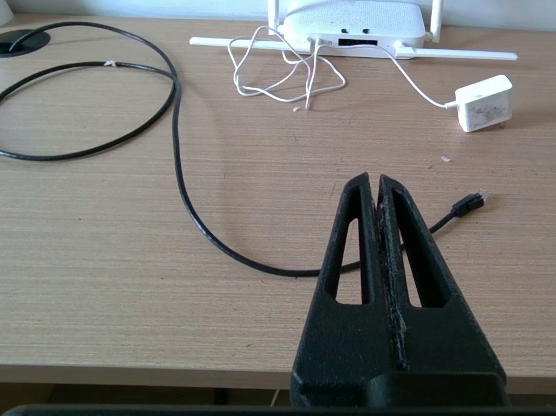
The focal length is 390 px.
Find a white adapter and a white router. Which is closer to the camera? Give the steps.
White adapter: at (484, 102), depth ≈ 43.0 cm
White router: at (353, 26), depth ≈ 57.1 cm
Depths: 43.0 < 57.1
Answer: white adapter
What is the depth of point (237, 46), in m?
0.565
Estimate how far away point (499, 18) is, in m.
0.638
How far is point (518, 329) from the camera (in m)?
0.302
